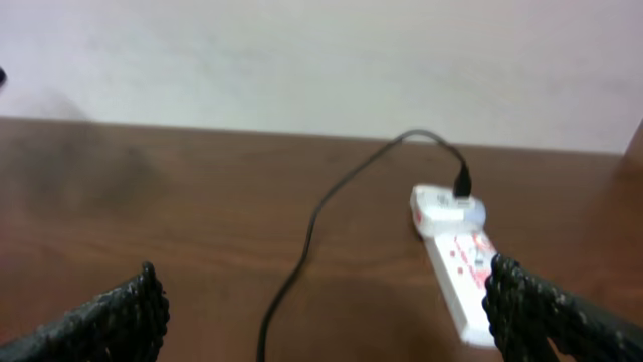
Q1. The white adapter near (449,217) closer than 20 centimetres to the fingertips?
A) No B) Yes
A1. A

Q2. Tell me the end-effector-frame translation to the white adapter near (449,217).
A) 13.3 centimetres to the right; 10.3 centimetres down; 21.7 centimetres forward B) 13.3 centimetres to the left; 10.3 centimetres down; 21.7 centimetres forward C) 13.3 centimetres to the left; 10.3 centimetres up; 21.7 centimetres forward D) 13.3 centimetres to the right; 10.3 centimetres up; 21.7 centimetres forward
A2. A

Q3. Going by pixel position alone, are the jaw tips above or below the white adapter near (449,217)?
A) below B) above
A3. A

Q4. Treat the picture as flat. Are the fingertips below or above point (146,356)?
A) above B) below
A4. A

